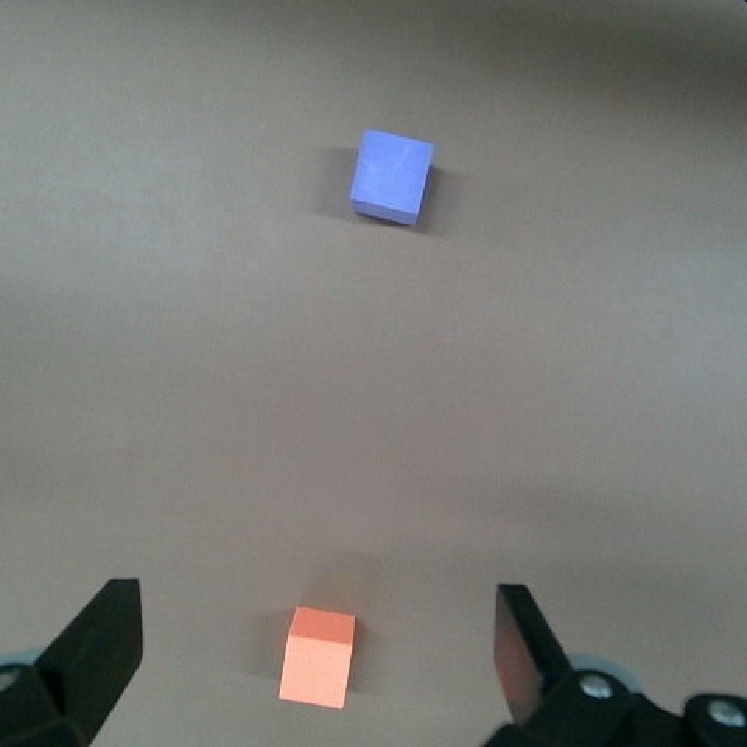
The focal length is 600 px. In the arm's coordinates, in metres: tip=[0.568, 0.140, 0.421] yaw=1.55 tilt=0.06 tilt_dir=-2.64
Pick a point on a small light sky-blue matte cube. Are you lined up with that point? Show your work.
Small light sky-blue matte cube: pixel (392, 167)
Where the gripper would land: (361, 409)
Gap right in the image ≈ 0.031 m
Gap up in the image ≈ 0.214 m
Image right, in the arm's axes = (cos(yaw), sin(yaw)) = (cos(1.55), sin(1.55)) = (0.021, 1.000)
Image up, in the arm's axes = (-sin(yaw), cos(yaw)) = (-1.000, 0.021)
Move = gap right · image right + gap up · image up = 0.031 · (0.021, 1.000) + 0.214 · (-1.000, 0.021) = (-0.213, 0.035) m
Goal = tip + move = (0.568, 0.140) + (-0.213, 0.035) = (0.355, 0.175) m
Length of the move = √((-0.213)² + 0.035²) = 0.216 m
Lined up (within 0.02 m)? 0.216 ≥ 0.02, so no
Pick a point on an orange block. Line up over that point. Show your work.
Orange block: pixel (319, 641)
Where the gripper would land: (361, 409)
Gap right in the image ≈ -0.040 m
Gap up in the image ≈ -0.210 m
Image right, in the arm's axes = (cos(yaw), sin(yaw)) = (cos(1.55), sin(1.55)) = (0.021, 1.000)
Image up, in the arm's axes = (-sin(yaw), cos(yaw)) = (-1.000, 0.021)
Move = gap right · image right + gap up · image up = -0.040 · (0.021, 1.000) + (-0.210) · (-1.000, 0.021) = (0.209, -0.044) m
Goal = tip + move = (0.568, 0.140) + (0.209, -0.044) = (0.777, 0.096) m
Length of the move = √(0.209² + (-0.044)²) = 0.214 m
Lined up already (within 0.02 m)? 0.214 ≥ 0.02, so no
